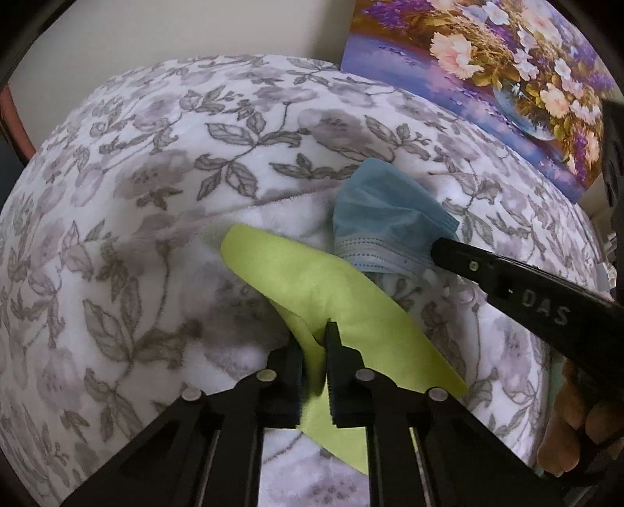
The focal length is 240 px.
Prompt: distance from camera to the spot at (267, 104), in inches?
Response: Roughly 7.9 inches.

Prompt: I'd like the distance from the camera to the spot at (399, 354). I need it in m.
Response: 0.122 meters or so.

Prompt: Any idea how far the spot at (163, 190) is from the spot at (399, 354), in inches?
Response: Estimated: 7.6 inches.

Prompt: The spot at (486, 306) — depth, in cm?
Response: That's 14.8 centimeters.

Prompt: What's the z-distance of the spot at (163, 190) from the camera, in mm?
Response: It's 149 millimeters away.

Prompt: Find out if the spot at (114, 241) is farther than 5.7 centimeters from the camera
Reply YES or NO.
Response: YES.

